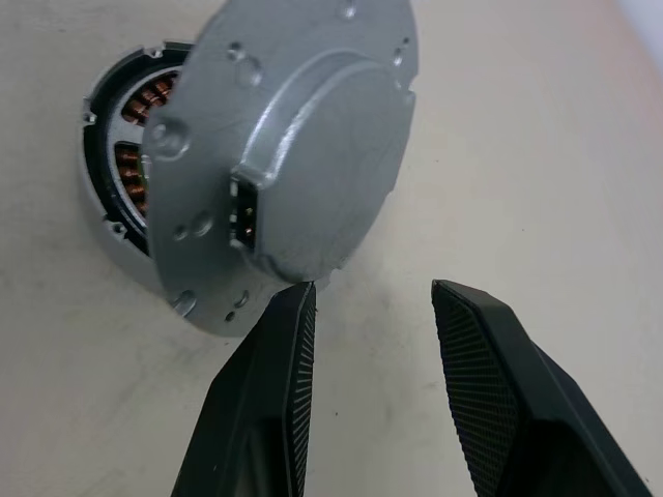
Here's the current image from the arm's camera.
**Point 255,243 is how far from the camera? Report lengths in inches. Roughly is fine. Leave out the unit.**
3

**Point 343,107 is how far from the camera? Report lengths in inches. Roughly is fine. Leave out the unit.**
3

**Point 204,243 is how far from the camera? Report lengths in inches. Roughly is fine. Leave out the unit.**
3

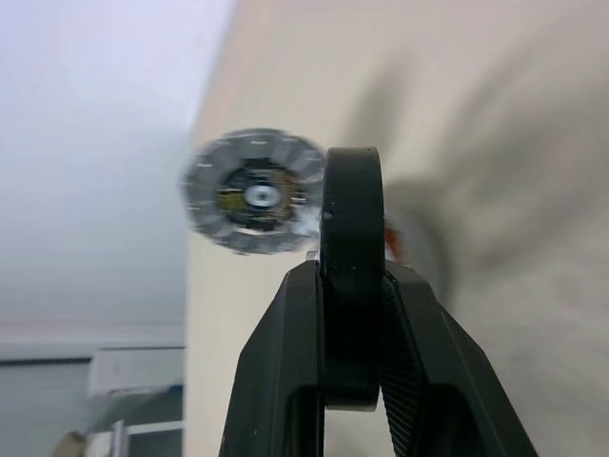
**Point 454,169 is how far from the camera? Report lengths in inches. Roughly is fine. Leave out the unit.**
7

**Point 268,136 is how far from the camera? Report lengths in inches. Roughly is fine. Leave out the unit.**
8

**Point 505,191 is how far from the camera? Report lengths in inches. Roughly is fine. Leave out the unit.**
6

